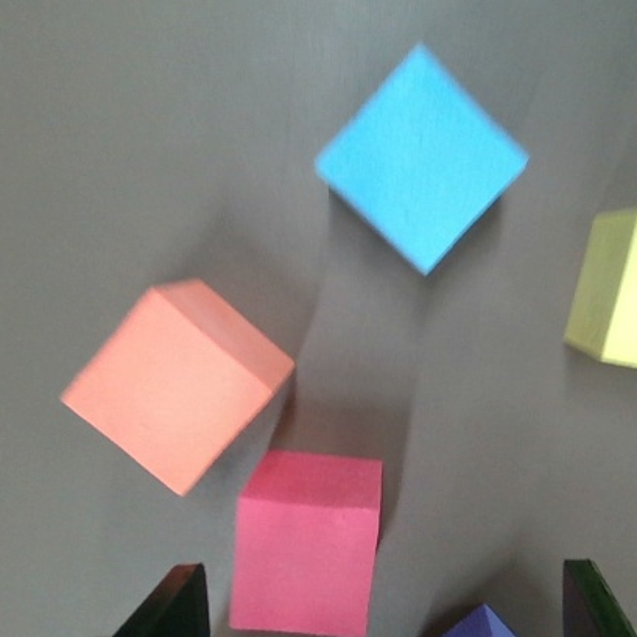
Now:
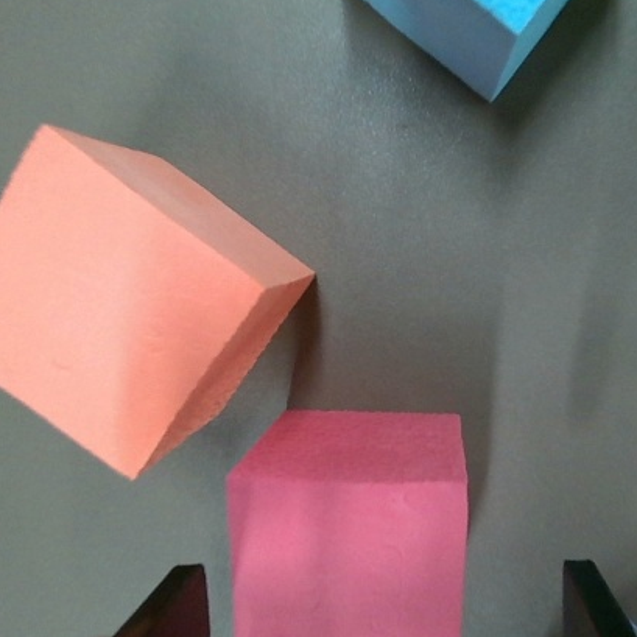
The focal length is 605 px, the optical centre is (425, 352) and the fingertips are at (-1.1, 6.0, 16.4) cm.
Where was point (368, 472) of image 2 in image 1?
[322, 499]
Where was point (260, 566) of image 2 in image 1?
[252, 552]
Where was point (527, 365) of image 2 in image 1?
[428, 431]
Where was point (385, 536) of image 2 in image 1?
[329, 539]
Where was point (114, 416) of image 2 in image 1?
[172, 458]
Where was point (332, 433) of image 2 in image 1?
[300, 471]
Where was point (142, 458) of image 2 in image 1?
[186, 484]
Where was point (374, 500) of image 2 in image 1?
[324, 517]
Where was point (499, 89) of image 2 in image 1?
[426, 271]
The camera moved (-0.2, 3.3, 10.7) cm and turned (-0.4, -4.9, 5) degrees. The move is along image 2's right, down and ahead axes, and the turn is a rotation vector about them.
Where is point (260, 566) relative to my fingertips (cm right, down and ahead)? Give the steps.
In image 1: (252, 552)
Lens distortion: small
With the camera's turn undone = (252, 552) rotated by (0.4, 4.9, -5) degrees = (324, 555)
Shift in x = 324 - 260 = 64 px
Pixels from centre = 324 - 425 = -101 px
Depth = (focal length × move right - pixels from centre × move ahead) / shift = (605 × (-0.2) - (-101) × 10.7) / 64 = (-121 - (-1080.7)) / 64 = 959.7 / 64 = 15.0 cm
Right of the camera = (x - centre x) × depth / focal length = (260 - 425) × 15.0 / 605 = -4.1 cm
Down from the camera = (y - centre y) × depth / focal length = (566 - 352) × 15.0 / 605 = 5.3 cm
Offset = (right, down, depth) - fingertips = (-4.1, 5.3, 15.0) - (-1.1, 6.0, 16.4) = (-3.0, -0.7, -1.4) cm
Would the fingertips close on that exact spot? maybe
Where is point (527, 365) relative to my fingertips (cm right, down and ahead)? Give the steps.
In image 1: (428, 431)
Lens distortion: small
With the camera's turn undone = (428, 431) rotated by (0.4, 4.9, -5) degrees = (487, 424)
Shift in y = 424 - 365 = 59 px
Pixels from centre = 424 - 352 = 72 px
Depth = (focal length × move down - pixels from centre × move ahead) / shift = (605 × 3.3 - 72 × 10.7) / 59 = (1996.5 - 770.4) / 59 = 1226.1 / 59 = 20.8 cm
Right of the camera = (x - centre x) × depth / focal length = (527 - 425) × 20.8 / 605 = 3.5 cm
Down from the camera = (y - centre y) × depth / focal length = (365 - 352) × 20.8 / 605 = 0.4 cm
Offset = (right, down, depth) - fingertips = (3.5, 0.4, 20.8) - (-1.1, 6.0, 16.4) = (4.6, -5.6, 4.4) cm
Would the fingertips close on that exact spot? no
